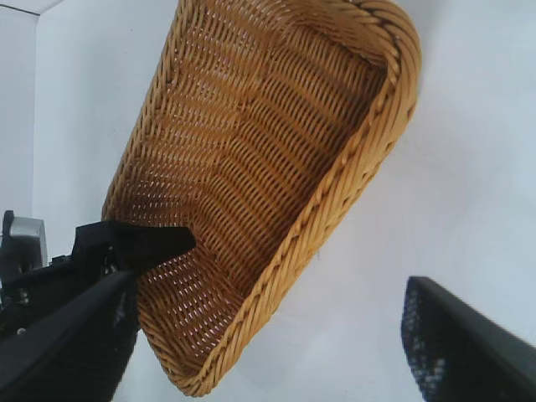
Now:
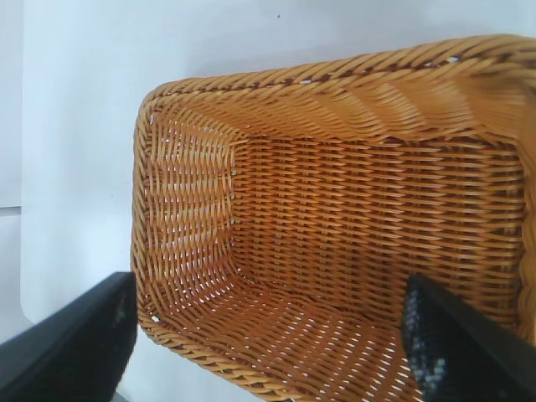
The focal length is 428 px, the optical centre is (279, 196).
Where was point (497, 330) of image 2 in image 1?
on the gripper
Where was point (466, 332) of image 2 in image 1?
on the gripper
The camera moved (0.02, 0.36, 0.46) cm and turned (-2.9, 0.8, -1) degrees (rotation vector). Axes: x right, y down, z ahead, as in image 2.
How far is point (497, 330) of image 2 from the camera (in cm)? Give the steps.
In image 1: it moves with the camera, so can't triangulate
Estimated depth ~ 9.2 cm
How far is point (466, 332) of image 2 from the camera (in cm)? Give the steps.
In image 1: it moves with the camera, so can't triangulate
Estimated depth ~ 9.0 cm
